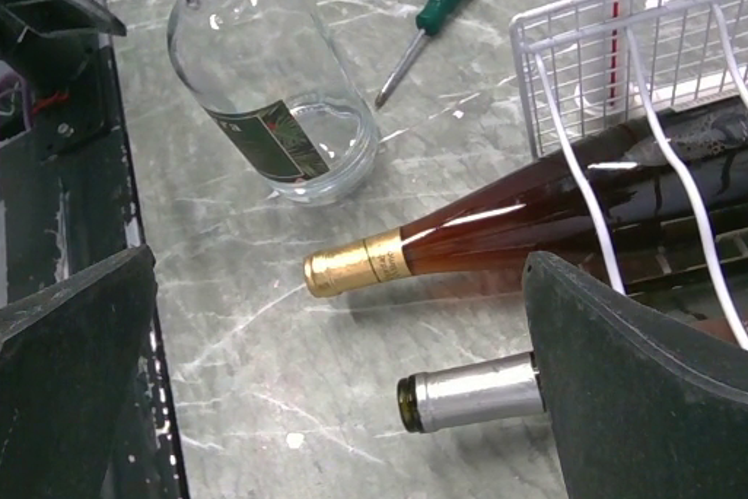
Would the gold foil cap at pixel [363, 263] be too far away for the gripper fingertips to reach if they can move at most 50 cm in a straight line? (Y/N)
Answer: N
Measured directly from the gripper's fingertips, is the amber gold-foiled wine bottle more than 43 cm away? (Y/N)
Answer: N
